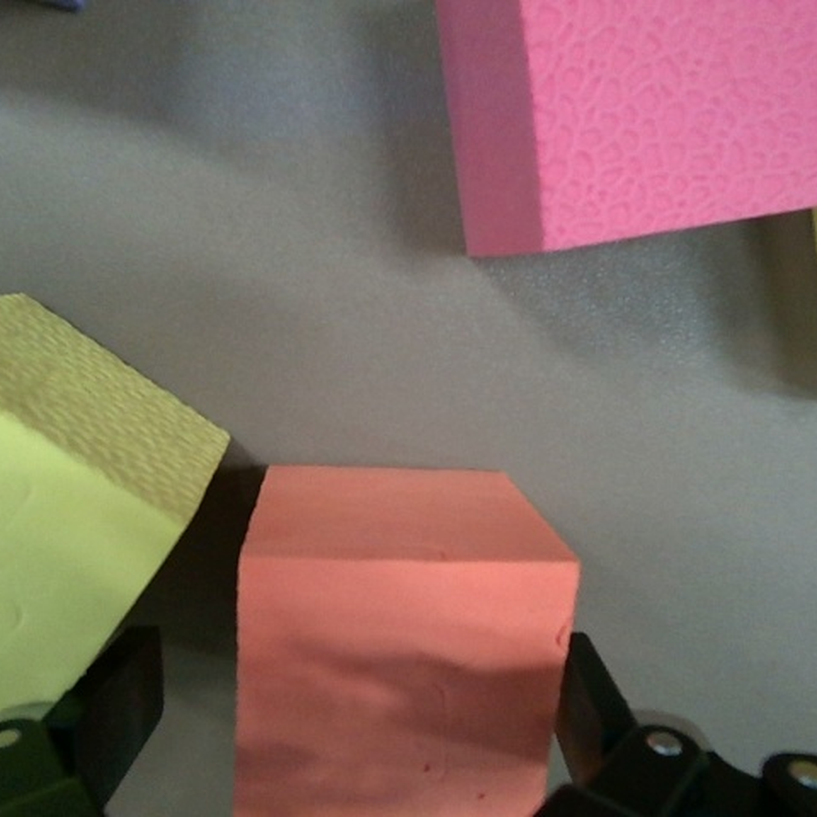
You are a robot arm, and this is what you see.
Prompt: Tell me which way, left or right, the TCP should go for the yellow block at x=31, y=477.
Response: left

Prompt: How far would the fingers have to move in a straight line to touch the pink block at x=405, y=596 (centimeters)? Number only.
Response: 5.5

